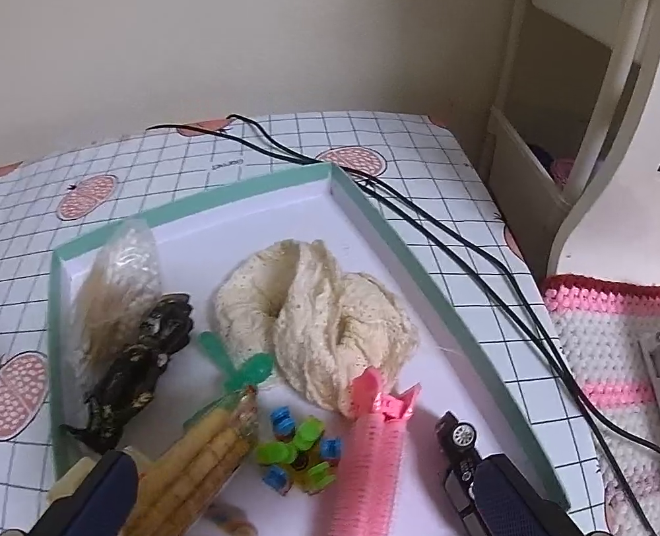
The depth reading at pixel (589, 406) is 20.4 centimetres.
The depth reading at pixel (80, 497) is 6.7 centimetres.
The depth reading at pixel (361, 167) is 37.7 centimetres.
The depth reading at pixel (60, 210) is 34.0 centimetres.
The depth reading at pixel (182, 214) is 29.7 centimetres.
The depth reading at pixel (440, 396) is 22.0 centimetres.
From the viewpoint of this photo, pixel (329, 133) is 42.2 centimetres away.
